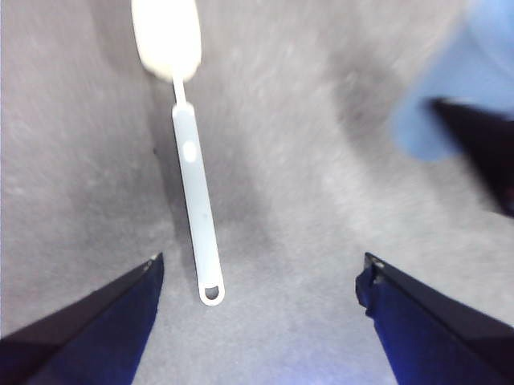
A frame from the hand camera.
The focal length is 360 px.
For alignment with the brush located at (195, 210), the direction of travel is left.
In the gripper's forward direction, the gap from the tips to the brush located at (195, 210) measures 156mm.
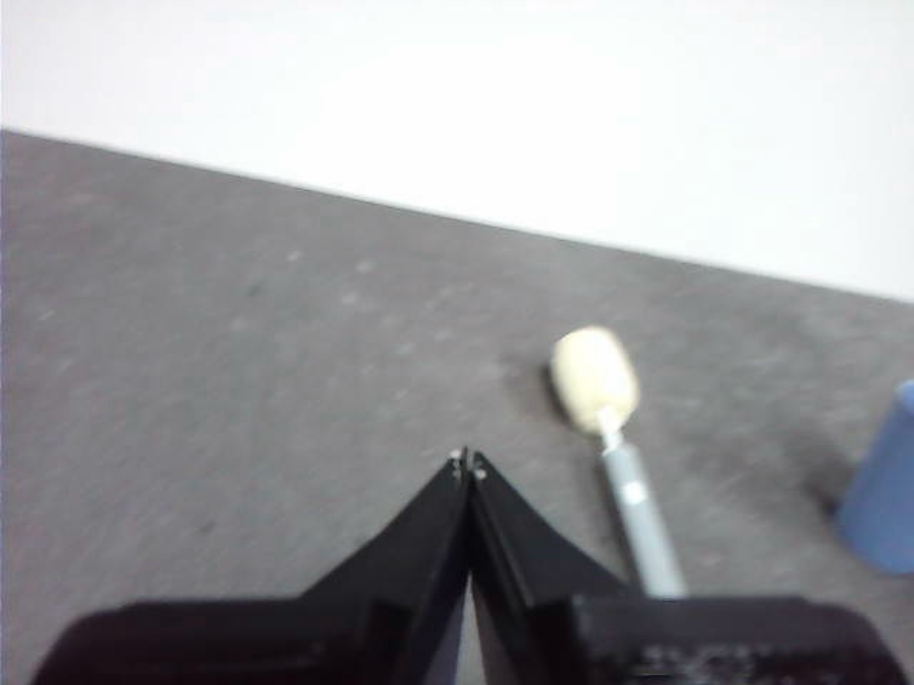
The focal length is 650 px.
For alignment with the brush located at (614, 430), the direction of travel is right.
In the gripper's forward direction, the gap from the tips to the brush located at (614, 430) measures 266mm.
